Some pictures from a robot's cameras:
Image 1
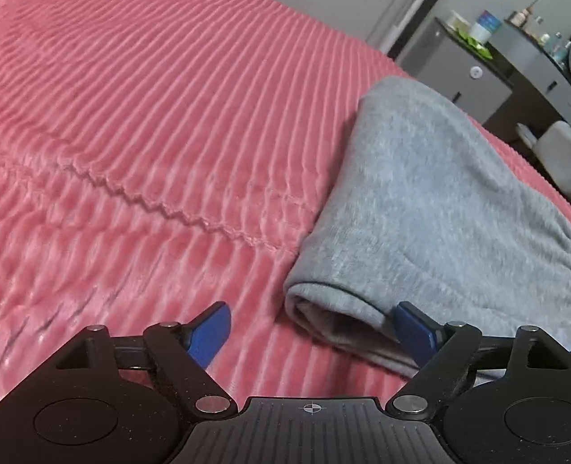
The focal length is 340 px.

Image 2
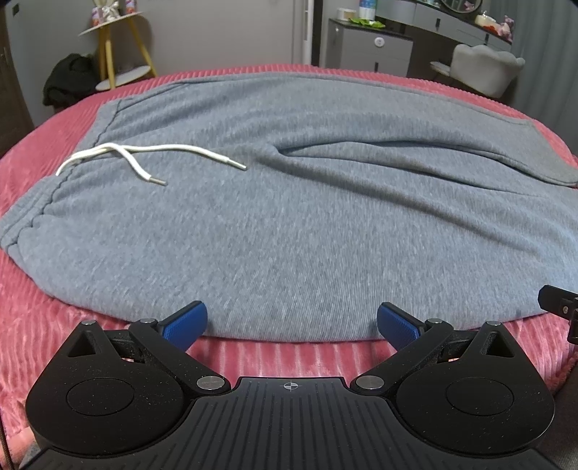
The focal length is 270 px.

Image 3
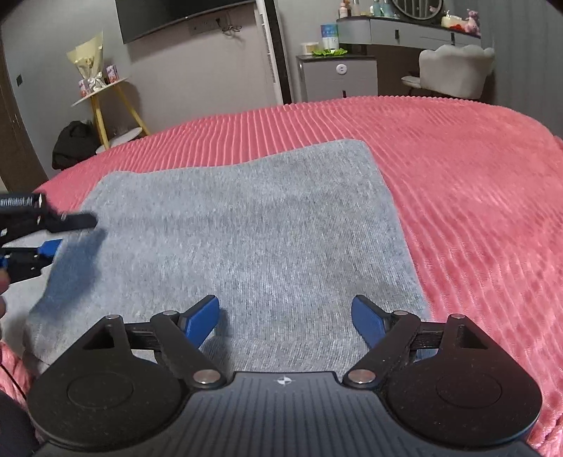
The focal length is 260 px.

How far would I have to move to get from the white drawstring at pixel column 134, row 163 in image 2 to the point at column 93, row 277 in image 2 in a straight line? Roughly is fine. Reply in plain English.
I get 129 millimeters.
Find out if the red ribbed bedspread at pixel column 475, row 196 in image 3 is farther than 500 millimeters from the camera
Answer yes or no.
no
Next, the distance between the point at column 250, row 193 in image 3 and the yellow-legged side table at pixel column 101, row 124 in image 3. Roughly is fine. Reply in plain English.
It's about 1831 millimeters.
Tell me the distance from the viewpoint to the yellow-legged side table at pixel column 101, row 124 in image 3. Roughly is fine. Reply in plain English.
That's 1356 millimeters.
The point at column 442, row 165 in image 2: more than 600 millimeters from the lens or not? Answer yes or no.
no
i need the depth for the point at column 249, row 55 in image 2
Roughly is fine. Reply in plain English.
Looks like 1604 millimeters.
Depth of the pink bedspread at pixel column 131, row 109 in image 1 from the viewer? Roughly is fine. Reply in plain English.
Depth: 219 millimeters.
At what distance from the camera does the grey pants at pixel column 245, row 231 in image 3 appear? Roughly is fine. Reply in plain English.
Roughly 207 millimeters.
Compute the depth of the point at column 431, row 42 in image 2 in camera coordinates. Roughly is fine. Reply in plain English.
1201 millimeters, roughly.
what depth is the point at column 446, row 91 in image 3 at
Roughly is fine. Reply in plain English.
It's roughly 1098 millimeters from the lens.
